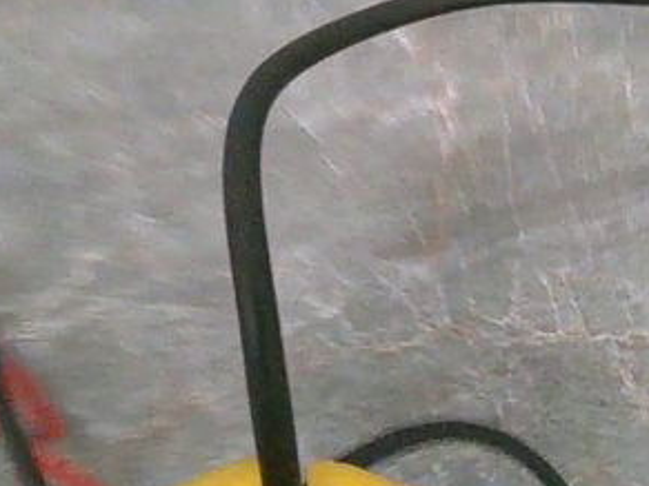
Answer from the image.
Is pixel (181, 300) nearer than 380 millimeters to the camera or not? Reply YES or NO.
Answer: YES
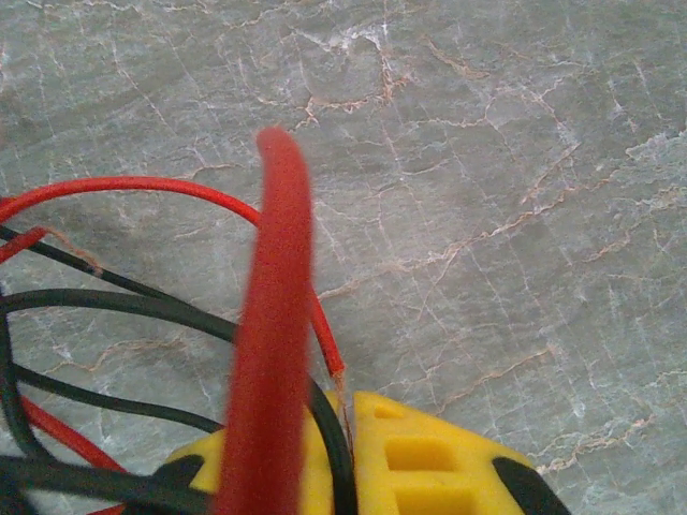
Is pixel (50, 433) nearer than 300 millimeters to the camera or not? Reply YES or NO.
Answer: YES
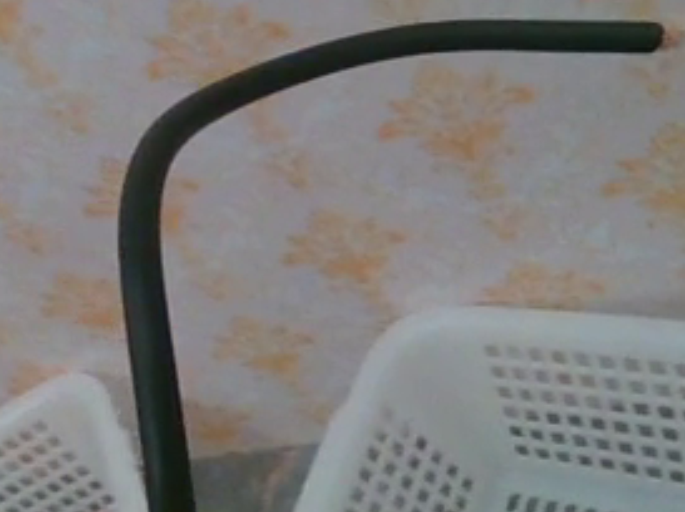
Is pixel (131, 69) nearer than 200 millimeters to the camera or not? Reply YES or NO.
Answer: NO
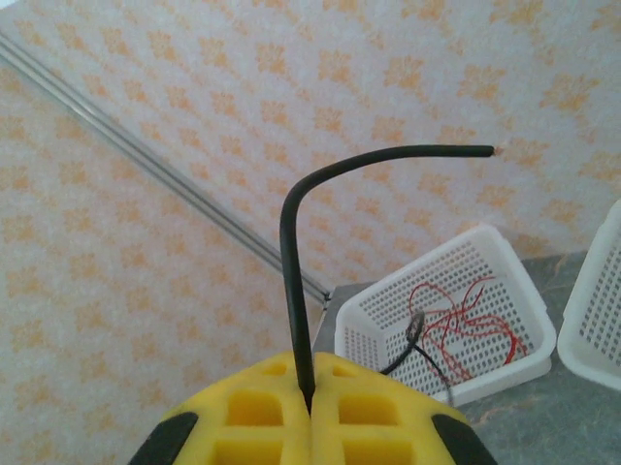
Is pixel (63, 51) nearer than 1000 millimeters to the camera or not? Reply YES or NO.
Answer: YES
